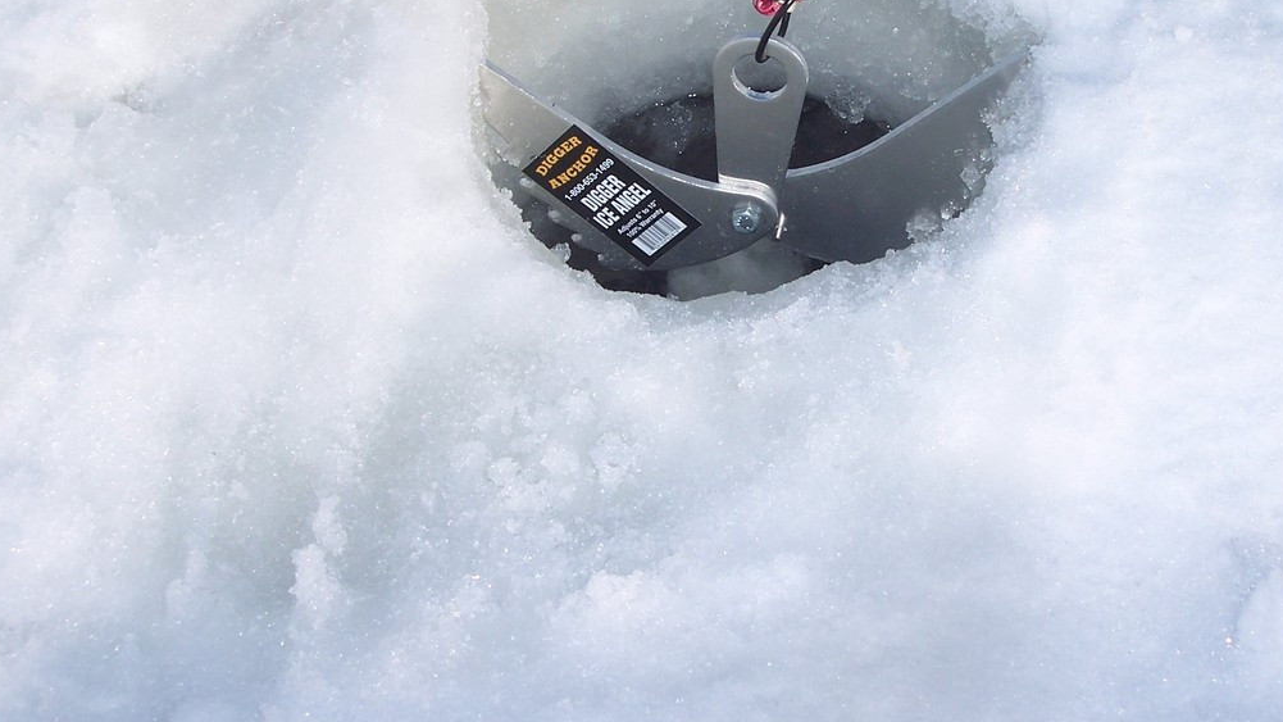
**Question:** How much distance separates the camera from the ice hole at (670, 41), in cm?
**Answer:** ~70.7cm

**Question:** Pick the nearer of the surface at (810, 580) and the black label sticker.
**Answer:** The surface at (810, 580)

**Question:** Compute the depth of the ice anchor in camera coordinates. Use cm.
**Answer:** ~65.5cm

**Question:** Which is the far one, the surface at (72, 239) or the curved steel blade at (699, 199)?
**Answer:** The curved steel blade at (699, 199)

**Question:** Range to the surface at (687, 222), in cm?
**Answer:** ~66.3cm

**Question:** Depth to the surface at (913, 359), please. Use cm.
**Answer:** ~54.6cm

